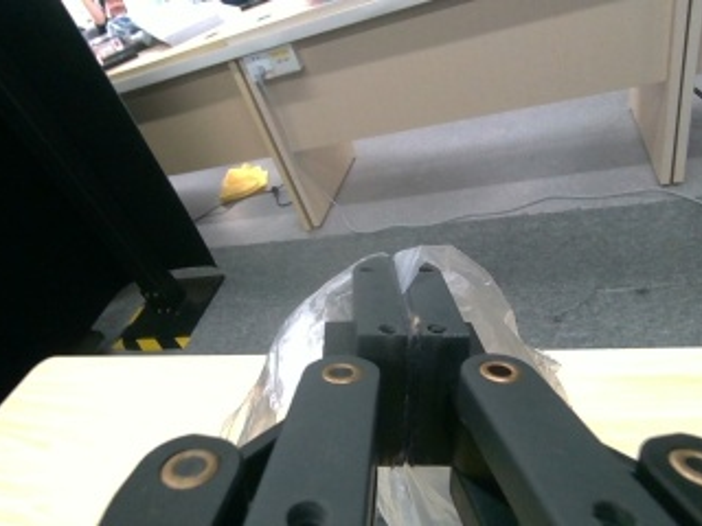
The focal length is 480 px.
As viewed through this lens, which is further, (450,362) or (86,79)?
(86,79)

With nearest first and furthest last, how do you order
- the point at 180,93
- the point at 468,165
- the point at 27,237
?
the point at 27,237, the point at 180,93, the point at 468,165

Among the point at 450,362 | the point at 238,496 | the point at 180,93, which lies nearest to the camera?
the point at 238,496

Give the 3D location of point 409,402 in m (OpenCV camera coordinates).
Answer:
(0.010, 0.024, 0.081)

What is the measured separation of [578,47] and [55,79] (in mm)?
1337

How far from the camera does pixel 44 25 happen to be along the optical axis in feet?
3.623

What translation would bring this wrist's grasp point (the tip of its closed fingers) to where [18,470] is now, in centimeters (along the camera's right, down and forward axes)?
(-33.1, 19.5, 34.4)

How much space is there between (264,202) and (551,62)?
4.194 feet

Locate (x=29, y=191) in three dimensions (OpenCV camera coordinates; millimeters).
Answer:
(-887, -197, 1303)

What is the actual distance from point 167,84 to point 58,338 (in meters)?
0.854

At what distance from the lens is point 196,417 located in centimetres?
43.7

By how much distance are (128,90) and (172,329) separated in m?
0.799

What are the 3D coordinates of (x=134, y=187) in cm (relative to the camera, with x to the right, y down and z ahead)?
(-63.0, -22.1, 138.4)

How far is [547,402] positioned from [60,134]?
4.943ft

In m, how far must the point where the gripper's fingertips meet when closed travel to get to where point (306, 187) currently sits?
1.657

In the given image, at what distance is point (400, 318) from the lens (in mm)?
84

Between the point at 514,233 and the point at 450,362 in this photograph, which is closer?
the point at 450,362

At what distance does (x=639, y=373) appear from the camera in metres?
0.336

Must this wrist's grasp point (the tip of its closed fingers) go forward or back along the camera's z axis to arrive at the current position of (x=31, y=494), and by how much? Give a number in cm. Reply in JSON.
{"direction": "forward", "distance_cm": 31.6}

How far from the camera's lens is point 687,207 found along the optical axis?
1.331 m

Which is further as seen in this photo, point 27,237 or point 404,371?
point 27,237

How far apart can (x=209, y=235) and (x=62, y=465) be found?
1660 mm

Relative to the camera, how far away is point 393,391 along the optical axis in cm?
8.1

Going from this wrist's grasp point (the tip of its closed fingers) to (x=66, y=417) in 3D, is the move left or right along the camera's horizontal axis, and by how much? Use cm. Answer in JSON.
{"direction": "left", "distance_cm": 30.5}

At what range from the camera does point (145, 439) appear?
43.5 centimetres

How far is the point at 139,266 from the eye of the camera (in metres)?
1.510

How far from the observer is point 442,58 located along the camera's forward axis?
130.1 centimetres
